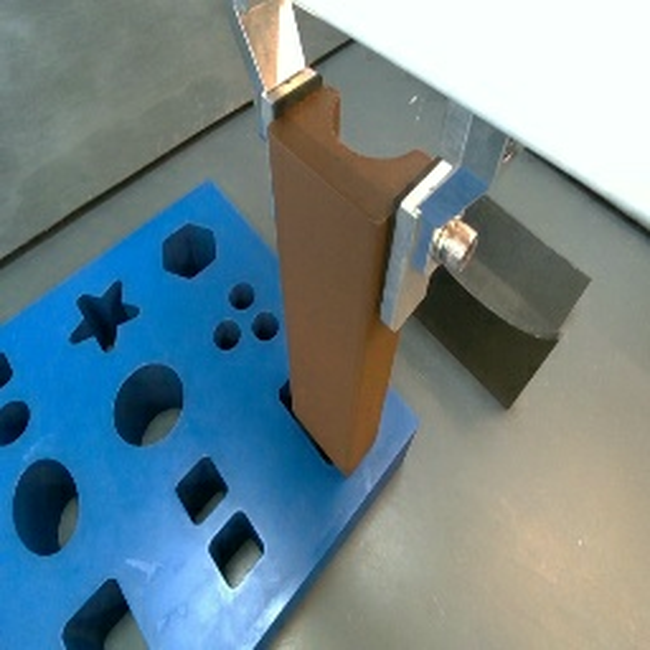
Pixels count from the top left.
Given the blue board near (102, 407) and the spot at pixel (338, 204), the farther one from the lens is the blue board near (102, 407).
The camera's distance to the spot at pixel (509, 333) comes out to 27.1 cm.
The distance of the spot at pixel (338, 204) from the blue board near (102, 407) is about 19.7 cm.
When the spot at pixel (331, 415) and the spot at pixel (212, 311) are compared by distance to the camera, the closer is the spot at pixel (331, 415).
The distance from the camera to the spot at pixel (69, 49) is 33.1 cm.
